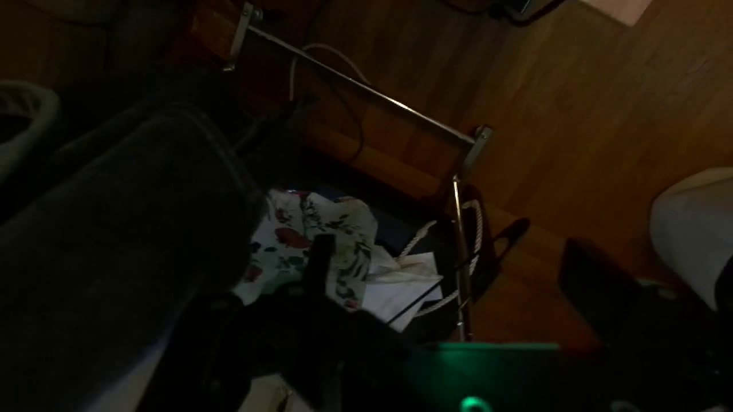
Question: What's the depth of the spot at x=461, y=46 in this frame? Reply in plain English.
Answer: Looks like 118.2 cm.

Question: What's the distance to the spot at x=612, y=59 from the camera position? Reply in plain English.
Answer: About 114.9 cm from the camera.

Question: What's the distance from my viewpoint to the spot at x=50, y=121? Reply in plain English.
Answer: Roughly 35.1 cm from the viewpoint.

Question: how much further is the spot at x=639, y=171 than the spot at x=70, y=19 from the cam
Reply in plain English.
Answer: Around 44.4 cm deeper.

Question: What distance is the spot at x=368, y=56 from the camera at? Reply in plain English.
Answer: 122.2 cm, roughly.

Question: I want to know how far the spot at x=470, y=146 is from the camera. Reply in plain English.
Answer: Close to 126.5 cm.

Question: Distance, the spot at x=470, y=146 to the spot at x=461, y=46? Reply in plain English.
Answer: Around 28.8 cm, point to point.

